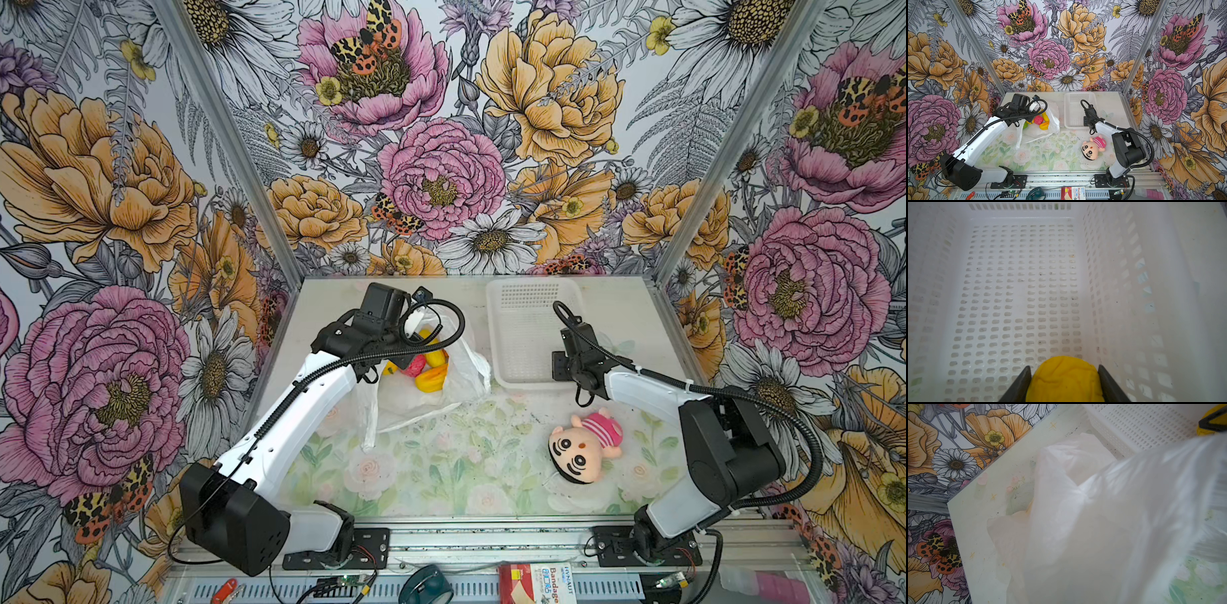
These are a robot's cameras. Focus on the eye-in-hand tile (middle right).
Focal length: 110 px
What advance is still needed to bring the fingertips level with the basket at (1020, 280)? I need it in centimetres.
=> 10.6 cm
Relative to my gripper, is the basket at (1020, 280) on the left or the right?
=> left
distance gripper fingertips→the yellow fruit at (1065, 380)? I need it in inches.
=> 0.9 in
